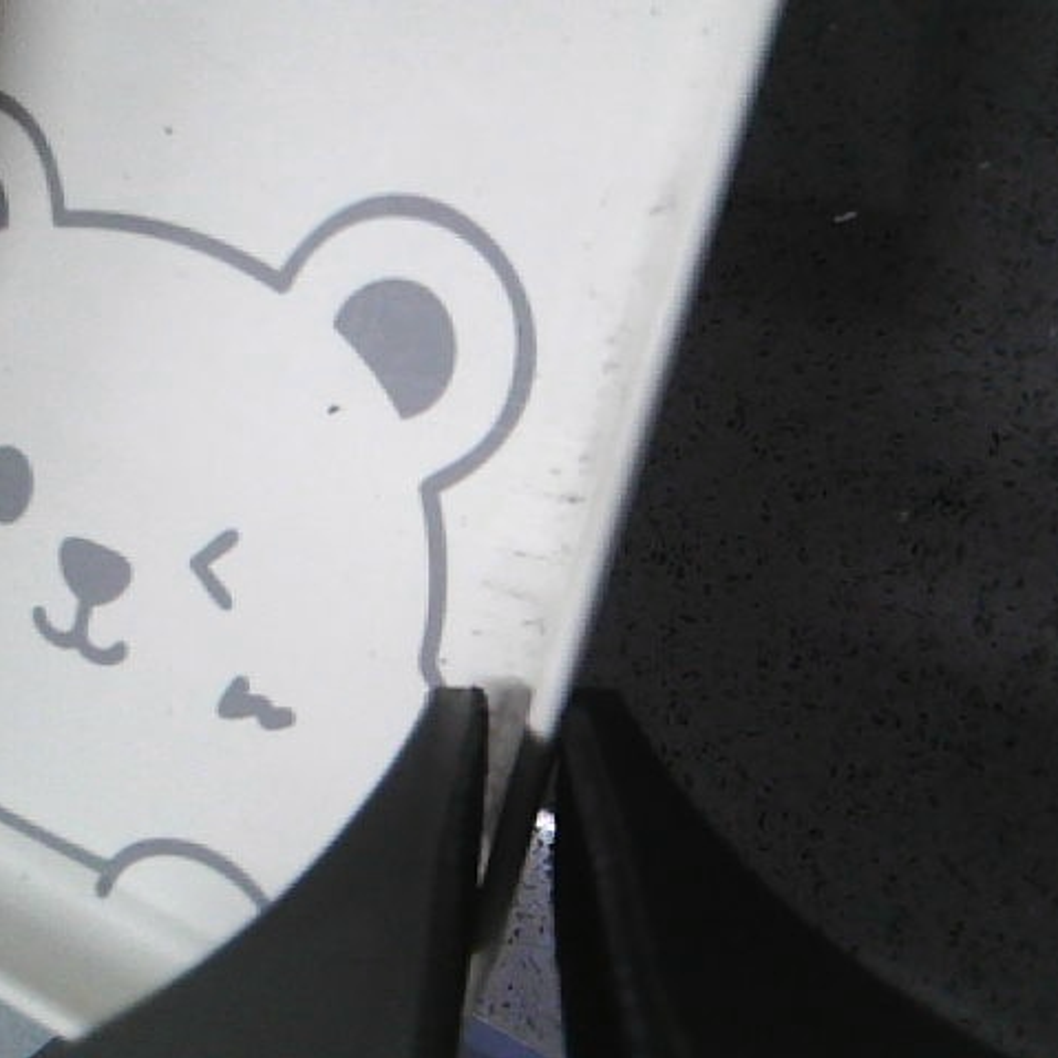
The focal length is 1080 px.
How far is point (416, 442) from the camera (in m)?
0.13
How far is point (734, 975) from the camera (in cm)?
6.6
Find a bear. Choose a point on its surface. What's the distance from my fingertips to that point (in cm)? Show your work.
Where the fingertips would meet: pixel (533, 761), depth ≈ 12.0 cm
Bear: pixel (140, 462), depth ≈ 13.7 cm
Forward = object depth - fingertip depth = 13.7 - 12.0 = 1.7 cm
Right of the fingertips ≈ -5.0 cm
Down from the fingertips ≈ -3.4 cm
Straight-line distance = √(forward² + right² + down²) = √(1.7² + (-5.0)² + (-3.4)²) = 6.3 cm
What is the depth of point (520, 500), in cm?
12.2
